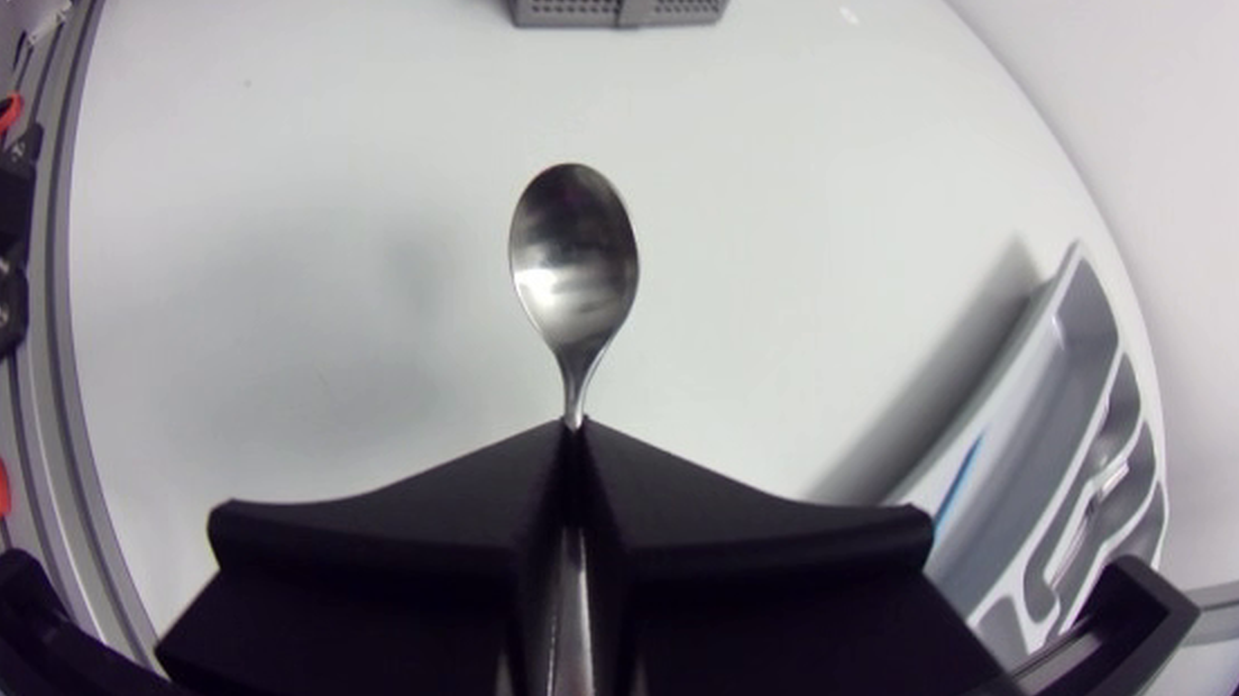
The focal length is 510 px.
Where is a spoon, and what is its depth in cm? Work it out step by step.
Pixel: (571, 234)
Edges: (526, 311), (638, 274)
Size in the image = √((638 - 526)² + (311 - 274)²) = 118 px
True size ≈ 2.4 cm
Distance from the camera = focal length × true size / size in the image = 510 × 2.4 / 118 = 10.4 cm
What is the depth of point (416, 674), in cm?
3.0
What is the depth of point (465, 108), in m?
0.253
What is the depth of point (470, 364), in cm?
20.7
